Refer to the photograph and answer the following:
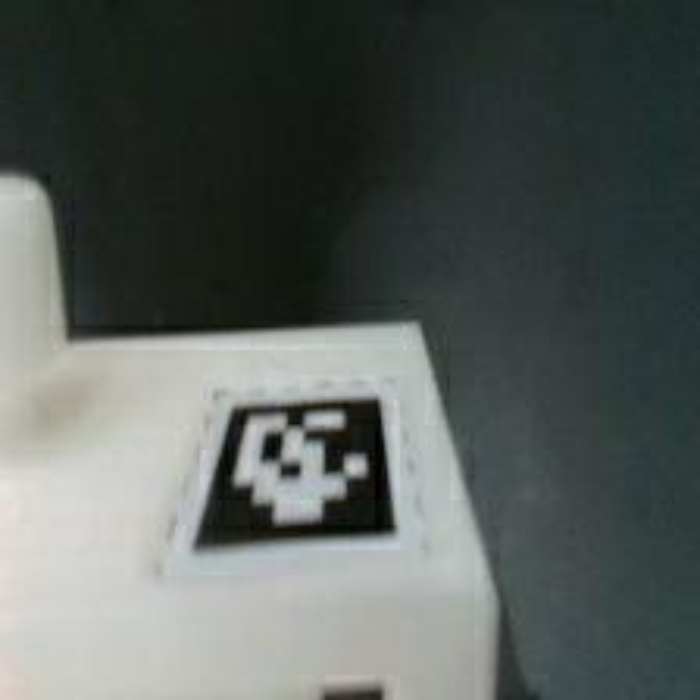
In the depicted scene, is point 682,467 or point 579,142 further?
point 682,467

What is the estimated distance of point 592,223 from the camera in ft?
0.412

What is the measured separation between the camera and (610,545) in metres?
0.146

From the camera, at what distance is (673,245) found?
5.01 inches

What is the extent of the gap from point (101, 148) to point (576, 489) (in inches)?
5.33

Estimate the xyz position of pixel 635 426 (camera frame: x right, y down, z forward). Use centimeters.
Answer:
(7.8, 1.3, 13.8)

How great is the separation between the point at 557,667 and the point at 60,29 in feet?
0.551

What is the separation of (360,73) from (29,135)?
0.079 metres

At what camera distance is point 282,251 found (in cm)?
12.5

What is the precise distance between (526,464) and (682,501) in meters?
0.047

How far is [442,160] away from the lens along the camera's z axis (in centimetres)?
12.1

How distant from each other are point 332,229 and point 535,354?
0.058 m

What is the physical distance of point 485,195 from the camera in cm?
12.3

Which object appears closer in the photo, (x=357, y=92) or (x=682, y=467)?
(x=357, y=92)

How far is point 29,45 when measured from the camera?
113mm

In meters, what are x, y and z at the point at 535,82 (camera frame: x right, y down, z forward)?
(0.043, -0.035, 0.118)

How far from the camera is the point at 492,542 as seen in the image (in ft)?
0.475

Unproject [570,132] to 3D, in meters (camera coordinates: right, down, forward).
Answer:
(0.052, -0.029, 0.121)

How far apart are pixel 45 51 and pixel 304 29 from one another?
0.059 m

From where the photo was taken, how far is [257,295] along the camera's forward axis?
0.416 feet

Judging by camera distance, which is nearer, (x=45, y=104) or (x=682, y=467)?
(x=45, y=104)
